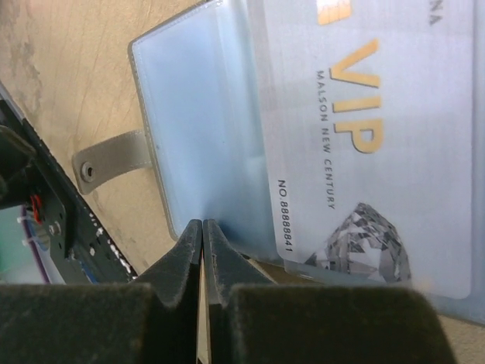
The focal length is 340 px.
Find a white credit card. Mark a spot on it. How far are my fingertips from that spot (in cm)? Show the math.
Where the fingertips would meet: at (202, 225), depth: about 15.0 cm
White credit card: at (365, 61), depth: about 8.2 cm
Ahead = object depth - fingertip depth = 8.2 - 15.0 = -6.8 cm
Right of the fingertips: about 4.0 cm
Down from the fingertips: about -4.7 cm
Straight-line distance = sqrt(ahead^2 + right^2 + down^2) = sqrt((-6.8)^2 + 4.0^2 + (-4.7)^2) = 9.2 cm
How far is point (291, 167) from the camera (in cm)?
10.5
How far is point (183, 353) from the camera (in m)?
0.062
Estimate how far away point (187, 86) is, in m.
0.133
